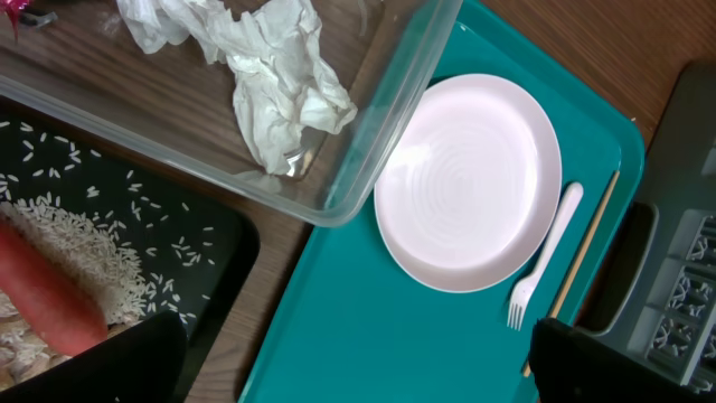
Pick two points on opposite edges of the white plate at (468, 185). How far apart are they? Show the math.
Physical size ~ 19.0 cm
Edge pixels: (421, 282), (524, 90)
Size in pixels = sqrt((524 - 421)**2 + (282 - 90)**2) = 218 px
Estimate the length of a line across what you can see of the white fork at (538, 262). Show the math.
Physical size ~ 16.0 cm
Edge pixels: (509, 326), (576, 182)
Size in pixels = sqrt((576 - 509)**2 + (326 - 182)**2) = 159 px
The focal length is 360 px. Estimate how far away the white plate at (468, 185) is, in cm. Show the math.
Depth = focal length * physical size / size in pixels = 360 * 19.0 / 218 = 31.4 cm
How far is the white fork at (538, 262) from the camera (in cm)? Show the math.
Depth = focal length * physical size / size in pixels = 360 * 16.0 / 159 = 36.2 cm
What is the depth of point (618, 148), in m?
0.384
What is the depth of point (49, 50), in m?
0.221
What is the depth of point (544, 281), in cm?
38.0
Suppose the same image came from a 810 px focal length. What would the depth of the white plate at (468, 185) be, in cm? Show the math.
Depth = focal length * physical size / size in pixels = 810 * 19.0 / 218 = 70.6 cm
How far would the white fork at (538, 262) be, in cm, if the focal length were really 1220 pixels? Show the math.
Depth = focal length * physical size / size in pixels = 1220 * 16.0 / 159 = 122.8 cm
